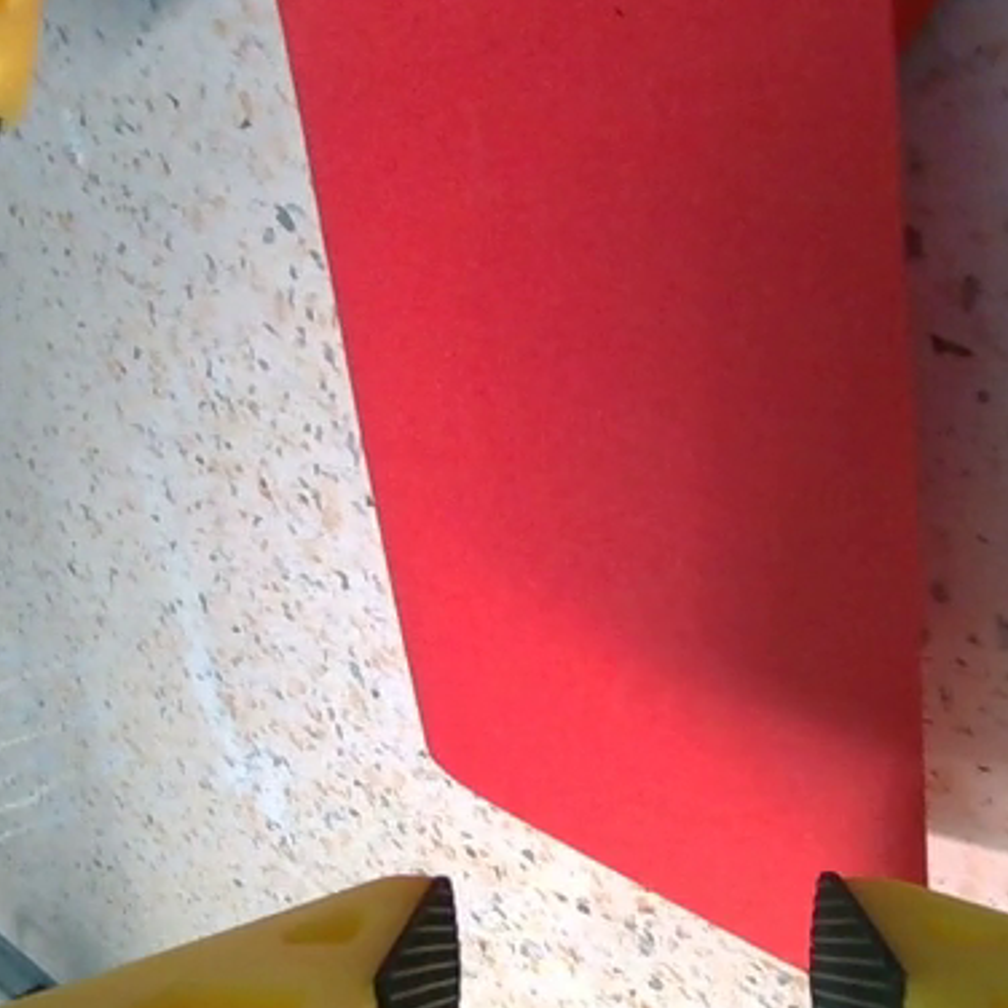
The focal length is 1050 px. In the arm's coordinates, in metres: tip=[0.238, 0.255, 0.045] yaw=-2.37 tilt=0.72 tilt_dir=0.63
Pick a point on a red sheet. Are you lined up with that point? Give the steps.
Red sheet: at (601, 111)
Spot straight below the gripper: (811, 784)
Offset right in the image ≈ -0.027 m
Offset up in the image ≈ 0.068 m
Image right, in the arm's axes = (cos(yaw), sin(yaw)) = (cos(-2.37), sin(-2.37)) = (-0.717, -0.697)
Image up, in the arm's axes = (-sin(yaw), cos(yaw)) = (0.697, -0.717)
Move = offset right × image right + offset up × image up = -0.027 × (-0.717, -0.697) + 0.068 × (0.697, -0.717) = (0.067, -0.030) m
Goal = tip + move = (0.238, 0.255) + (0.067, -0.030) = (0.305, 0.225) m
Length of the move = √(0.067² + (-0.030)²) = 0.073 m
Lined up (within 0.02 m)? 0.073 ≥ 0.02, so no
